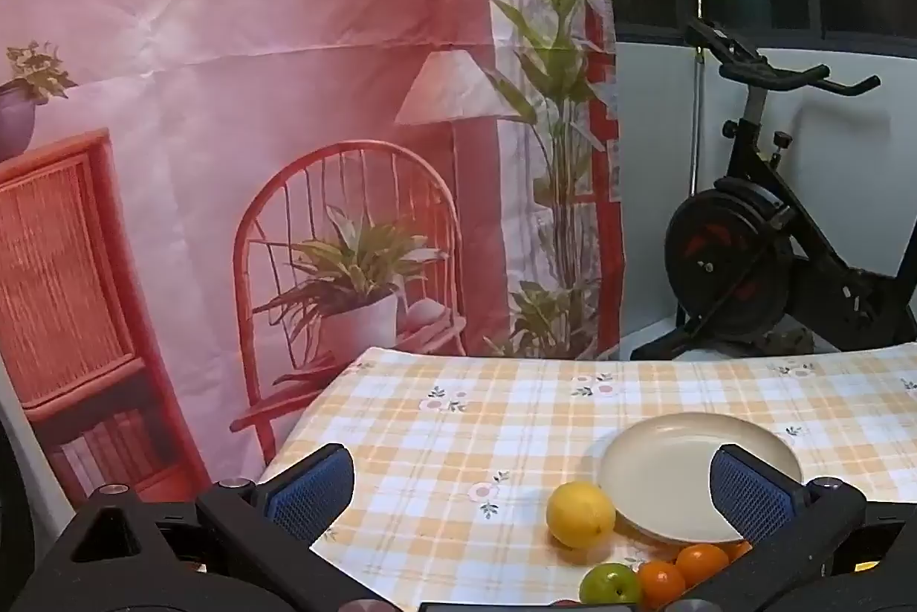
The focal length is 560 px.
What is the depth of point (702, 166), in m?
1.865
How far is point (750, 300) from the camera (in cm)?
157.5
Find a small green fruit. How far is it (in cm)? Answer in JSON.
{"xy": [610, 585], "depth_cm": 35.7}
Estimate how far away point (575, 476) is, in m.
0.536
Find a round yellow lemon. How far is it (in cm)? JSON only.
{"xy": [580, 512], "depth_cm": 42.5}
